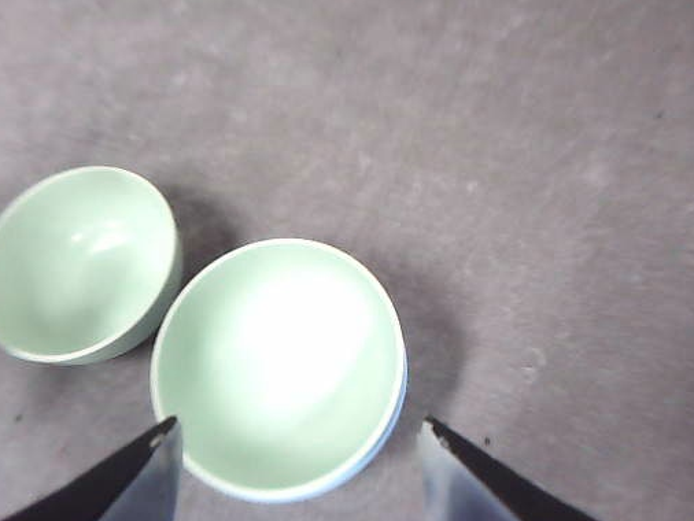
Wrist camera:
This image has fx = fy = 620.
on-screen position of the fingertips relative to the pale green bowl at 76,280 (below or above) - below
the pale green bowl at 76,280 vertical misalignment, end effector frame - down by 6.4 centimetres
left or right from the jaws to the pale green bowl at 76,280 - left
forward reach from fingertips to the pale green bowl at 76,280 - 31.2 centimetres
